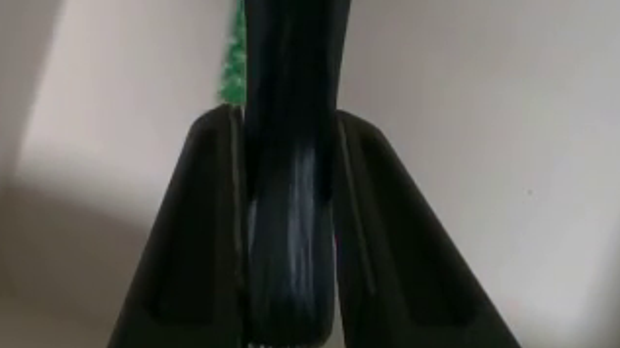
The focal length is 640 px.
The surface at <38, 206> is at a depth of 32 centimetres.
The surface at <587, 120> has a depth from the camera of 34 centimetres.
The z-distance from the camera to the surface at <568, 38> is 33 centimetres.
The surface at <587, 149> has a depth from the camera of 34 centimetres.
